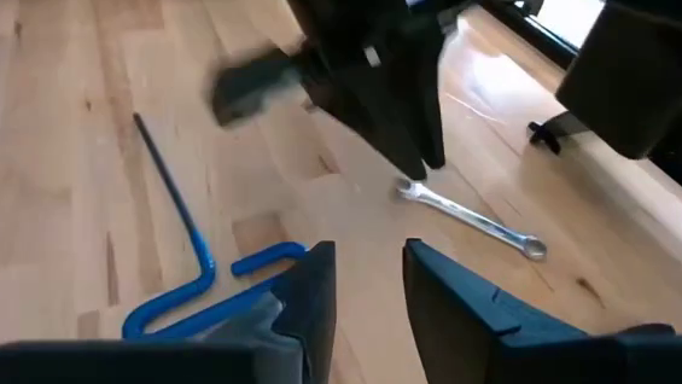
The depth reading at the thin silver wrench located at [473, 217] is 27.7 cm.
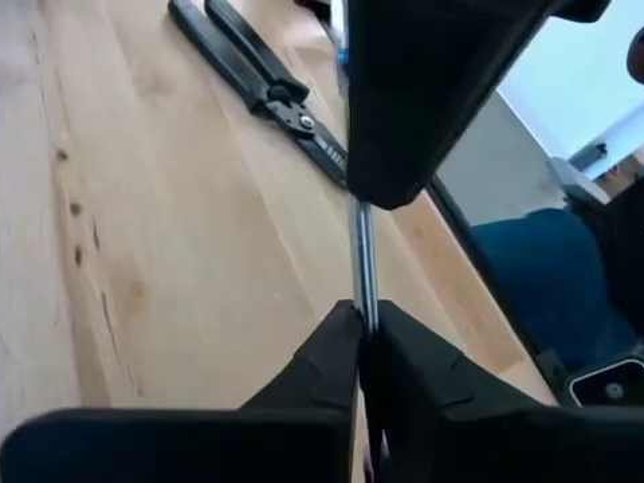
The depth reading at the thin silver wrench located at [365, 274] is 9.2 cm.
